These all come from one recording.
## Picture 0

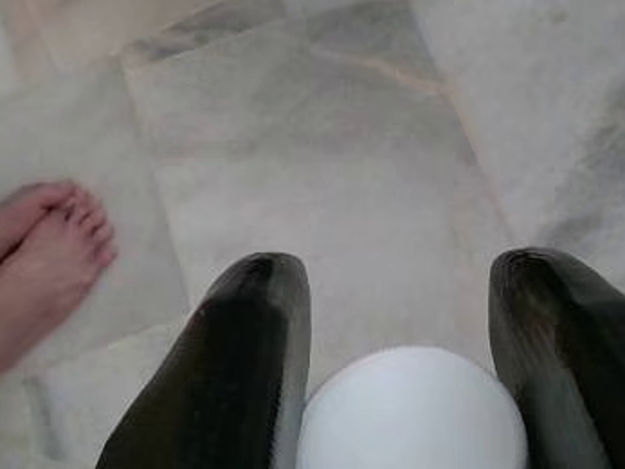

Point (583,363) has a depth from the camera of 7 centimetres.
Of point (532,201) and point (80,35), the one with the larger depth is point (80,35).
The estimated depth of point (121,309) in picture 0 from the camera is 80 centimetres.
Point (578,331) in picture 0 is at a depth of 7 centimetres.
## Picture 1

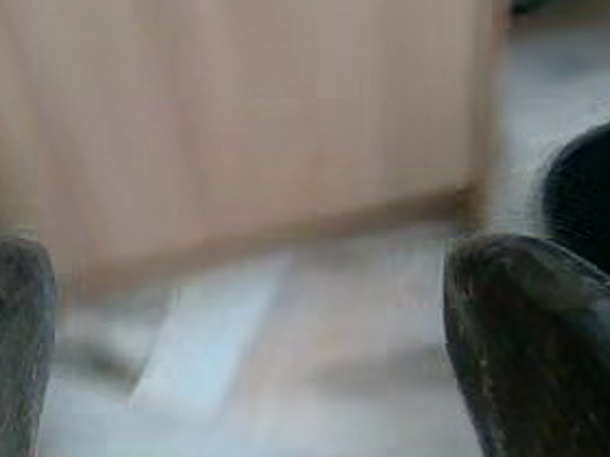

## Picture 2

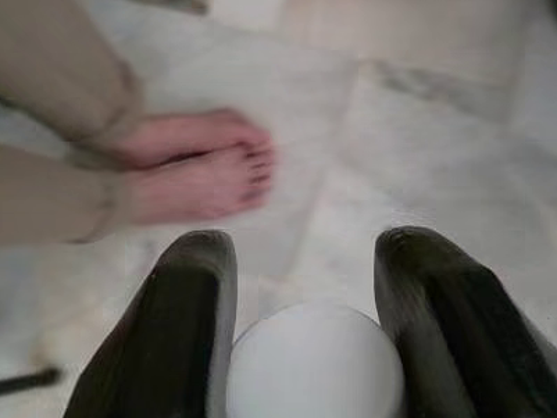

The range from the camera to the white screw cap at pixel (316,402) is 8 centimetres.
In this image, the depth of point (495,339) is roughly 6 centimetres.
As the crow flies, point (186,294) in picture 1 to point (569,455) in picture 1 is 104 centimetres.
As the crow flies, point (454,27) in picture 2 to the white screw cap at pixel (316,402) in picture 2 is 79 centimetres.
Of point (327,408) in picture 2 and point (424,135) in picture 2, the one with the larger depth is point (424,135) in picture 2.
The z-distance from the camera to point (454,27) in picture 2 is 78 centimetres.
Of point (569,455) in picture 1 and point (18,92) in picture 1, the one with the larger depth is point (18,92) in picture 1.
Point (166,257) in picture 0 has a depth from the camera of 79 centimetres.
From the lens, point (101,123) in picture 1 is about 92 centimetres away.
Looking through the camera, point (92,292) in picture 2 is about 77 centimetres away.
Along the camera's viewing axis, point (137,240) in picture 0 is 81 centimetres out.
